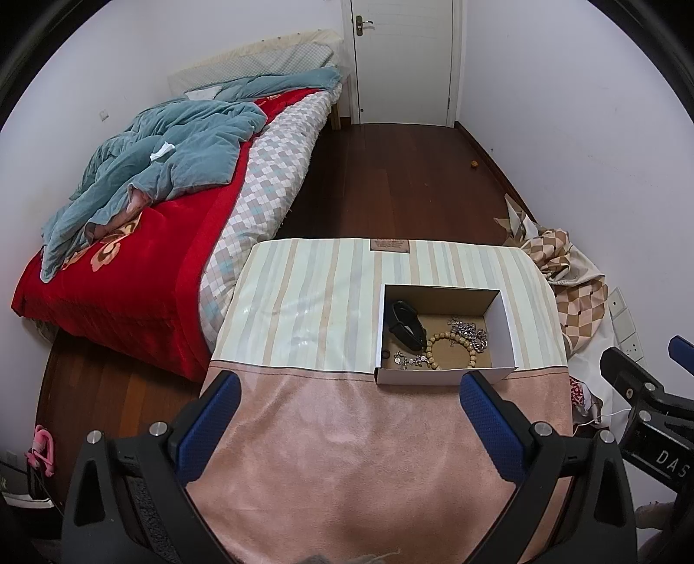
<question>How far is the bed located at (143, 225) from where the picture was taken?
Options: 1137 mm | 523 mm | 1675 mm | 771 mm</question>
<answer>523 mm</answer>
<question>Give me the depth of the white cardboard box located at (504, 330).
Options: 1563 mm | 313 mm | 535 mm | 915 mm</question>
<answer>313 mm</answer>
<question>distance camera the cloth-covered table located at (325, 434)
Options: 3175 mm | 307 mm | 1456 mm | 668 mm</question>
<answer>307 mm</answer>
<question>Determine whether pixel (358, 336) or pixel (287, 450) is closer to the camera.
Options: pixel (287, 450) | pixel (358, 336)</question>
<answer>pixel (287, 450)</answer>
